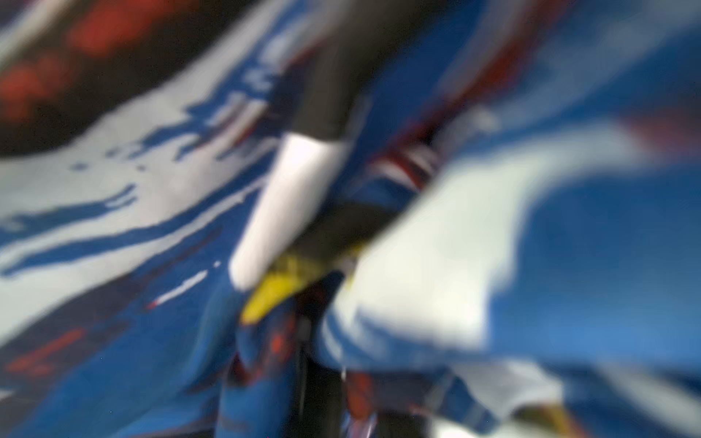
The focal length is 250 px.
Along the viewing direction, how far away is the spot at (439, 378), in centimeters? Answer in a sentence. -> The distance from the camera to the spot at (439, 378) is 7.3 cm.
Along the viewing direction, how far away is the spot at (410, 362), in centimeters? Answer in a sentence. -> The distance from the camera to the spot at (410, 362) is 6.1 cm.
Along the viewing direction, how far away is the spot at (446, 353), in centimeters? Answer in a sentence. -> The distance from the camera to the spot at (446, 353) is 5.5 cm.
